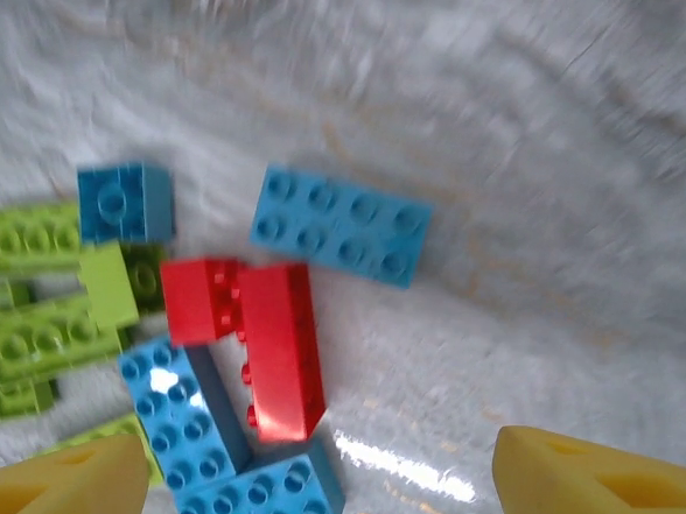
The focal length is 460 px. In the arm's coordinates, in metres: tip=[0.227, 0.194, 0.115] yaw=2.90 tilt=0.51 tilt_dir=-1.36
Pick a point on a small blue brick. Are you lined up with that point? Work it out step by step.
Small blue brick: pixel (282, 501)
Going straight down, the gripper lands at: (374, 369)
Offset right in the picture ~ -0.035 m
Offset up in the picture ~ -0.051 m
Picture right, in the arm's axes = (cos(yaw), sin(yaw)) = (cos(2.90), sin(2.90)) = (-0.971, 0.239)
Picture up, in the arm's axes = (-sin(yaw), cos(yaw)) = (-0.239, -0.971)
Move = offset right * picture right + offset up * picture up = -0.035 * (-0.971, 0.239) + (-0.051) * (-0.239, -0.971) = (0.046, 0.041) m
New position = tip + move = (0.227, 0.194) + (0.046, 0.041) = (0.273, 0.235) m
Distance to move = sqrt(0.046**2 + 0.041**2) = 0.062 m
Lined up (within 0.02 m)? 0.062 >= 0.02, so no
